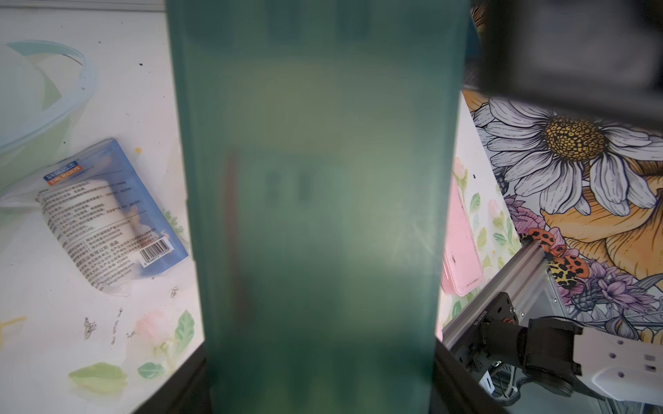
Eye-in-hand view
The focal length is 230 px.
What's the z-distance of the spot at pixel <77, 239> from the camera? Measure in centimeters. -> 19.7cm.
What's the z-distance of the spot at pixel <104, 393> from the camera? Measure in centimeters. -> 21.3cm.
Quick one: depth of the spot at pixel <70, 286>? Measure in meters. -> 0.216m.
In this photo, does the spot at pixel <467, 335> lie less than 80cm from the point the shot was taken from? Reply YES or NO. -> YES.
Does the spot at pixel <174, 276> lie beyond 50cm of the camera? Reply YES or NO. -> NO.
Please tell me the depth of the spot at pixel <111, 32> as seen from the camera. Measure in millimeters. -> 269mm.
